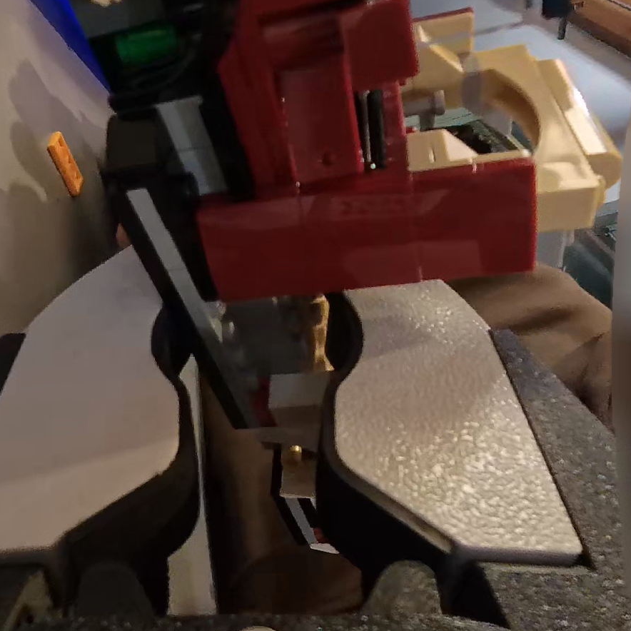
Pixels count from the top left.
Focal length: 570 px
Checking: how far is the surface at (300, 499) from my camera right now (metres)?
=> 0.140 metres
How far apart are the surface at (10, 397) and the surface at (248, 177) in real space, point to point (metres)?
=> 0.047 metres
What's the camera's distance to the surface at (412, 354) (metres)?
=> 0.092 metres
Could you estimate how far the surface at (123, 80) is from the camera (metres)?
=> 0.076 metres
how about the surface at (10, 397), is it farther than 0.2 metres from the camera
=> Nope
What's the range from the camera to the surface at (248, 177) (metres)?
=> 0.084 metres
